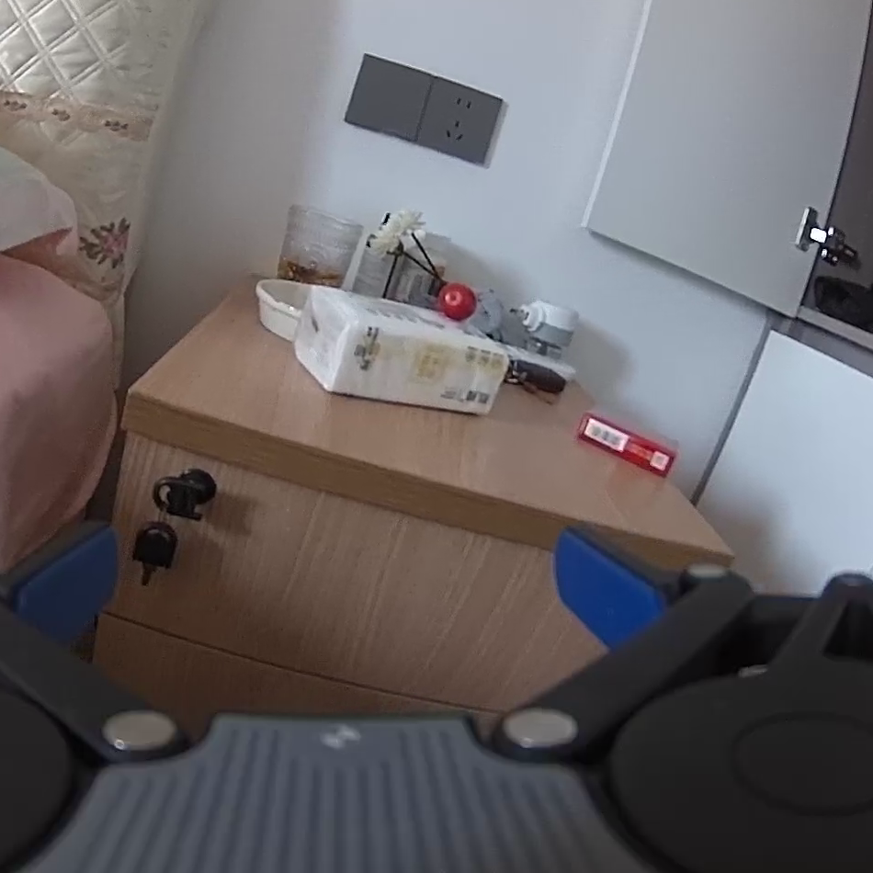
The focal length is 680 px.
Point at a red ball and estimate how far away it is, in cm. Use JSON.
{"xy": [455, 300], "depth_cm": 52.6}
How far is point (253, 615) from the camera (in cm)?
41.5
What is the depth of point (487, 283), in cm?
80.9
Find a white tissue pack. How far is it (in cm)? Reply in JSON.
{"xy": [358, 345], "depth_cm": 44.8}
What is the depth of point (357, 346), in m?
0.447
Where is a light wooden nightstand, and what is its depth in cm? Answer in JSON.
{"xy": [368, 553], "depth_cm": 39.9}
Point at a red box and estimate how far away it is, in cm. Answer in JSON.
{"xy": [604, 433], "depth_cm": 52.5}
